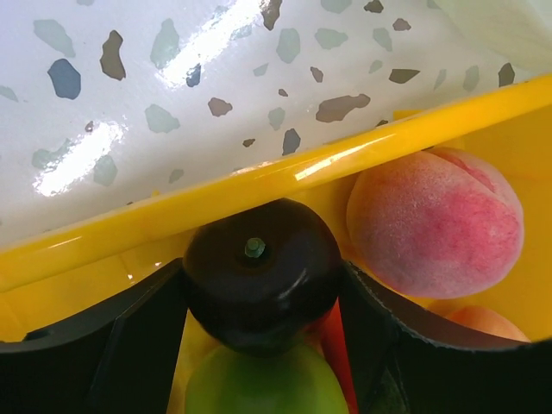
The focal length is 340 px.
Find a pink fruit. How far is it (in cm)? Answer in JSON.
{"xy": [435, 217], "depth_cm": 12.3}
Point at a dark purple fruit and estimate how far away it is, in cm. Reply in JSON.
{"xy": [263, 266], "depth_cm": 11.8}
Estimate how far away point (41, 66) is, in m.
0.14
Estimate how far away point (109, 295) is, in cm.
16.6
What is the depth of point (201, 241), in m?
0.13
